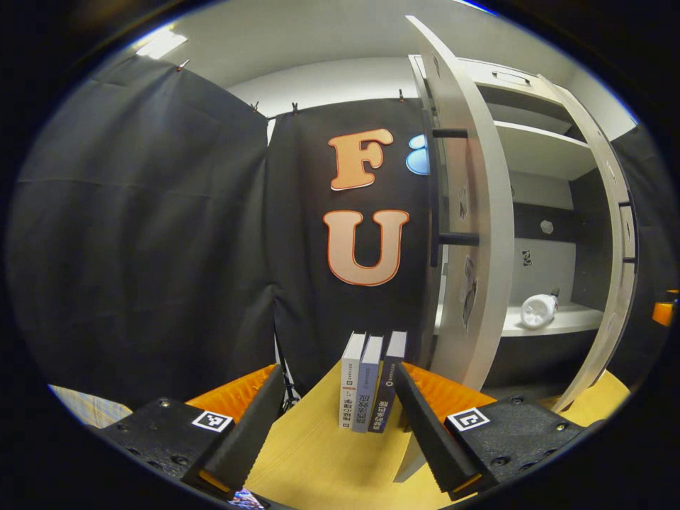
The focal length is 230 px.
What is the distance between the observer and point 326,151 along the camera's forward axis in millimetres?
890

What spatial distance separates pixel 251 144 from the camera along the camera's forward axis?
82.4 cm

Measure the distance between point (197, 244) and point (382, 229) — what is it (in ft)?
2.070

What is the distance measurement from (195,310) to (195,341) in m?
0.116

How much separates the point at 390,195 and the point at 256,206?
0.536 meters

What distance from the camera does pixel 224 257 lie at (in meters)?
0.712

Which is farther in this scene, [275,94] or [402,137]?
[275,94]

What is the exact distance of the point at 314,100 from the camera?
954 mm

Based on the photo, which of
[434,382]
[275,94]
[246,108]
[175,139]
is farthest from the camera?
[275,94]

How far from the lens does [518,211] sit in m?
0.561

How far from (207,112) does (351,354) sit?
38.60 inches

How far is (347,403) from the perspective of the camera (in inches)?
14.63

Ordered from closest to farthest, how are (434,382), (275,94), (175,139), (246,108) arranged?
(434,382)
(175,139)
(246,108)
(275,94)

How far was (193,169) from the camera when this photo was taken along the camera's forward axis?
0.572 meters

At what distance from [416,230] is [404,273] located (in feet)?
0.591

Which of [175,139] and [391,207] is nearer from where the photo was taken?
[175,139]

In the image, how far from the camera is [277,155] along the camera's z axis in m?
0.930

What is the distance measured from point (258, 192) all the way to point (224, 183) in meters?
0.193

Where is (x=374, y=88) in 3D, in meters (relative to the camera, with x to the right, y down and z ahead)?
(0.177, -0.988, 0.869)

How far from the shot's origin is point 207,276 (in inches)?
25.07

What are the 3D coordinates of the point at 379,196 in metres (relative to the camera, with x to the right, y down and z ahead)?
(0.146, -0.248, 0.811)

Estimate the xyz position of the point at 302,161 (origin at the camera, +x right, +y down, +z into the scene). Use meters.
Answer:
(-0.170, -0.473, 0.927)

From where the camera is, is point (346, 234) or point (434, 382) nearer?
point (434, 382)
